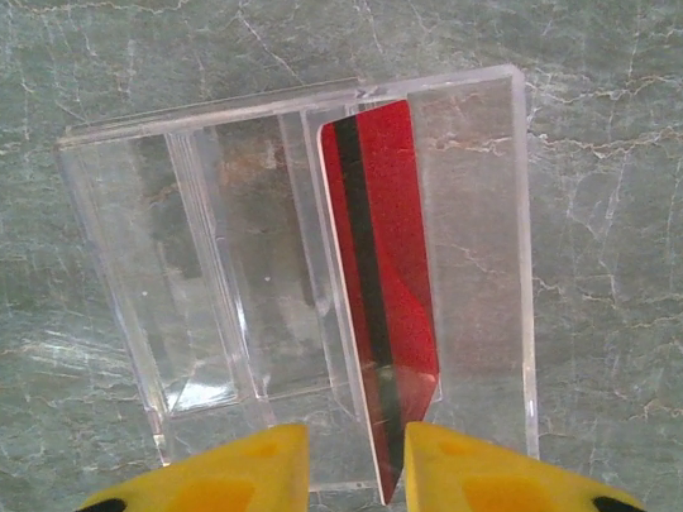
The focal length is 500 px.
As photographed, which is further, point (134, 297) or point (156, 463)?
point (156, 463)

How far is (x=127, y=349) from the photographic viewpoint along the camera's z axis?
0.17 metres

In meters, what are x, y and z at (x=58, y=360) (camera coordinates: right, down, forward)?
(-0.099, 0.037, 0.174)

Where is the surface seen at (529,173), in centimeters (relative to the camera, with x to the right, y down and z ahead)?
(6.5, -2.8, 16.8)

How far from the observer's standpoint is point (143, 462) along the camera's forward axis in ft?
0.63

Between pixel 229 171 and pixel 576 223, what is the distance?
12.2 cm

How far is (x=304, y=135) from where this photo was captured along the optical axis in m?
0.16

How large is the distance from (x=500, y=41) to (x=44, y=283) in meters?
0.17

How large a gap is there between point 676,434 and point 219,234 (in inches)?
8.35

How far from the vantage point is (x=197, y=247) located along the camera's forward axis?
0.544ft

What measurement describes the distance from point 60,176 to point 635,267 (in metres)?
0.20

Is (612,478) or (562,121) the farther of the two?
(612,478)

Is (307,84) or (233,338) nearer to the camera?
(307,84)

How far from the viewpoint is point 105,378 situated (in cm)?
17.8

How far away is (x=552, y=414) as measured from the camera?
201 mm

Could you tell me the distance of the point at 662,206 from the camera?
176 mm

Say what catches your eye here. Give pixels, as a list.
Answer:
- red card (382, 250)

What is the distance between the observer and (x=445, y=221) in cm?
17.1
